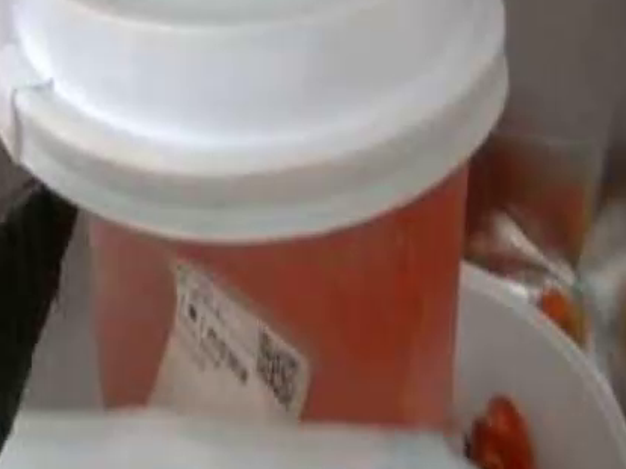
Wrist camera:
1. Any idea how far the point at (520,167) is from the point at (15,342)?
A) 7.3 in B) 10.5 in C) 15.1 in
C
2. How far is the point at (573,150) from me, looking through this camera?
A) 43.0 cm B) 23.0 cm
A
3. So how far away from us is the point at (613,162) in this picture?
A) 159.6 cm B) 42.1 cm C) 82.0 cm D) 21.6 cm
B
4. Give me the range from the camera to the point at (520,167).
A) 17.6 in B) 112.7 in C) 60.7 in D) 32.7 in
A
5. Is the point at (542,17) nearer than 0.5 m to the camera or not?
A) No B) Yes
B
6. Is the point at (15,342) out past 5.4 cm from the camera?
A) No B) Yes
B
